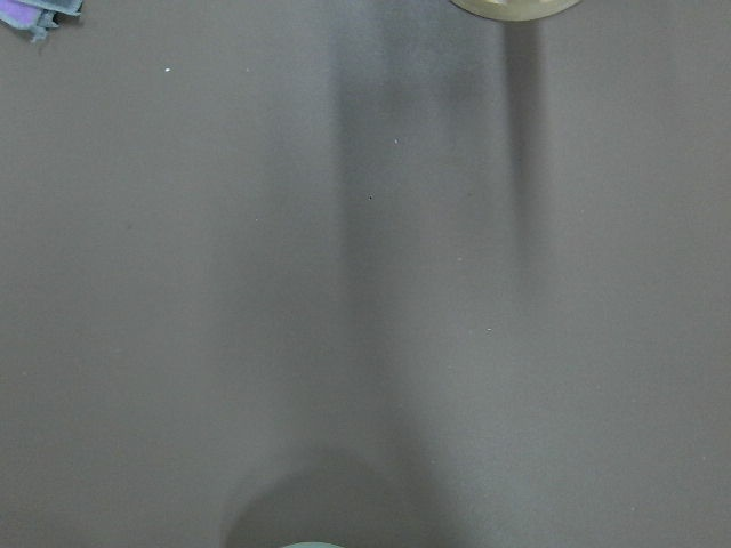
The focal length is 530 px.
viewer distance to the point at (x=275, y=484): 38 cm
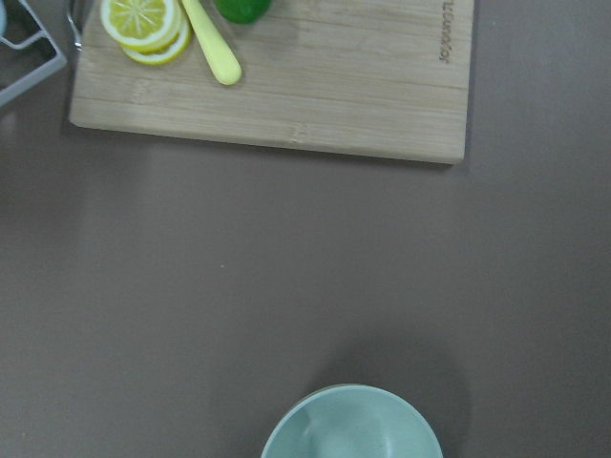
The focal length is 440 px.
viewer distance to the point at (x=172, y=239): 37 cm
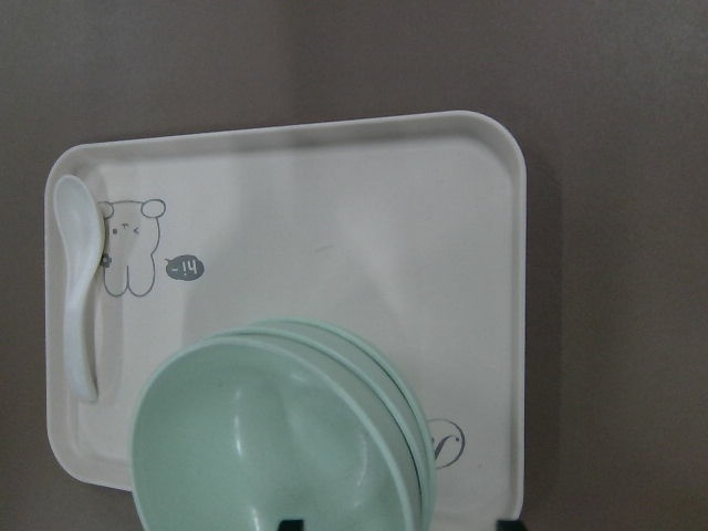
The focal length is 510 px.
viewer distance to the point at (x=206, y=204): 31 cm
